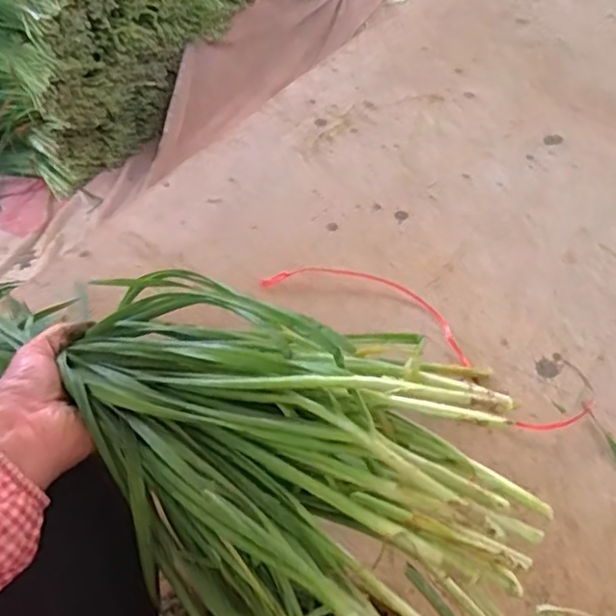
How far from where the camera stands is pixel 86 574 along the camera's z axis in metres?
0.61

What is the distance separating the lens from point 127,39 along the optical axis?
3.852ft

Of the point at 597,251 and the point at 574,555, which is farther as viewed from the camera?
the point at 597,251

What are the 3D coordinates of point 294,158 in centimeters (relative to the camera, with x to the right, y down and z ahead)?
(-1.5, -16.0, 67.9)

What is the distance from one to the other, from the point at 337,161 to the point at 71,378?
0.40 m

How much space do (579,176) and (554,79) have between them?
0.18m

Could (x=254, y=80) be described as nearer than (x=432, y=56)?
No

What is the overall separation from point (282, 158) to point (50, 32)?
2.108 ft

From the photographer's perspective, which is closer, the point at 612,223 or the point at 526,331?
the point at 526,331

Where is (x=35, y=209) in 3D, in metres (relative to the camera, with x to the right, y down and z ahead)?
(-0.544, -0.197, 1.265)

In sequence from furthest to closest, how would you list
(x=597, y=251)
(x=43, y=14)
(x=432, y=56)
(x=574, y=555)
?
(x=43, y=14) > (x=432, y=56) > (x=597, y=251) > (x=574, y=555)

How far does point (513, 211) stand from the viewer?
2.036 feet

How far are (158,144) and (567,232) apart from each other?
0.94 meters

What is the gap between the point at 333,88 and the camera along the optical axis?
773mm

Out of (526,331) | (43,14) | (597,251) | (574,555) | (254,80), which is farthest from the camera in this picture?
(254,80)

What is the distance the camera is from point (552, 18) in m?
0.88

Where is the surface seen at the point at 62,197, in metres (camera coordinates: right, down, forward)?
(-0.485, -0.218, 1.253)

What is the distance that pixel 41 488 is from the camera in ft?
1.14

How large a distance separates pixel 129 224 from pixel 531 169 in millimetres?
415

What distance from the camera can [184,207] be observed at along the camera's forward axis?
0.63m

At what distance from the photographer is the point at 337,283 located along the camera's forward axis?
549 mm

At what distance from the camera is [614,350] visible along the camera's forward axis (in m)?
0.50

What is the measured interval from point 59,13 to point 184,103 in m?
0.32
